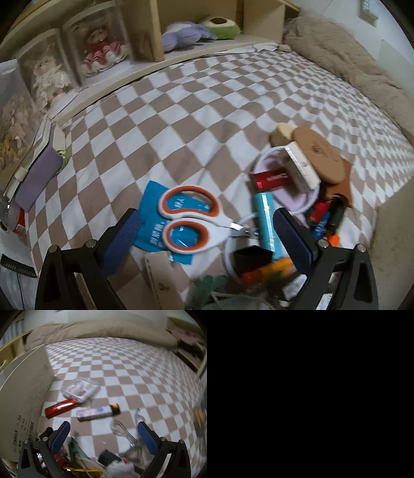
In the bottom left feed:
Operator: Work out how far the shiny red pack at (60, 407) is from the camera's viewpoint. (in cm) Number only.
Robot: 14.2
Operator: The spot at pixel (120, 430) is how far from the camera? (in cm) Number only.
Robot: 13.1
Operator: How far does the camera sit from the spot at pixel (139, 450)? (in cm) Number only.
Robot: 10.6
Operator: What's the z-distance of the spot at pixel (93, 355) from the camera? (in cm) Number only.
Robot: 31.2
Operator: How far away from the viewer does the spot at pixel (122, 460) sit? (in cm) Number only.
Robot: 9.2
Operator: Determine whether the spot at pixel (121, 405) or the spot at pixel (141, 366) is closer to the camera.
Robot: spot at pixel (121, 405)
